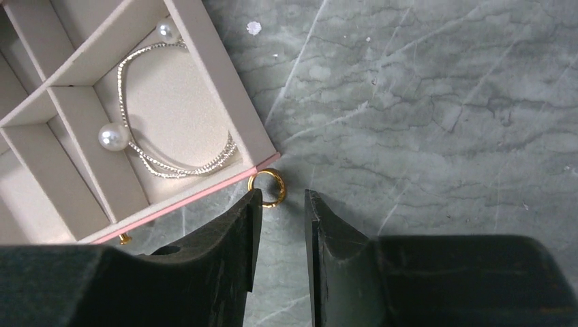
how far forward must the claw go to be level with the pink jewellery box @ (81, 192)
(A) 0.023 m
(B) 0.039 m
(A) 0.023 m
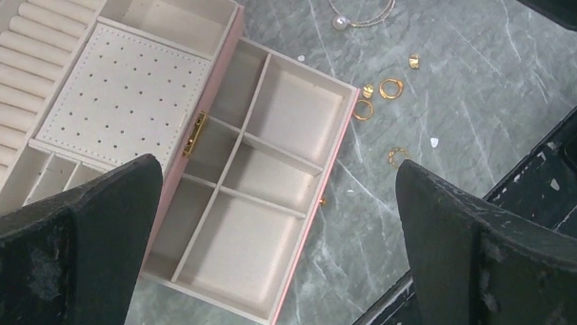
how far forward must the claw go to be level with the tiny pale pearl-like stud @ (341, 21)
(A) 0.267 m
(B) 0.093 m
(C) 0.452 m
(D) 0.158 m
(A) 0.267 m
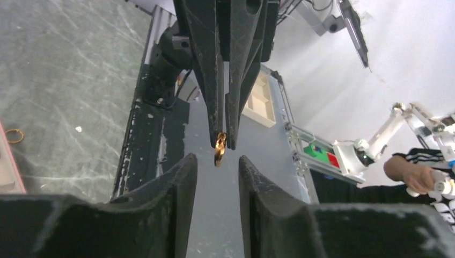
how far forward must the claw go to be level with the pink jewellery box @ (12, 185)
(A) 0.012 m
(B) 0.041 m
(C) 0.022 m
(B) 0.041 m
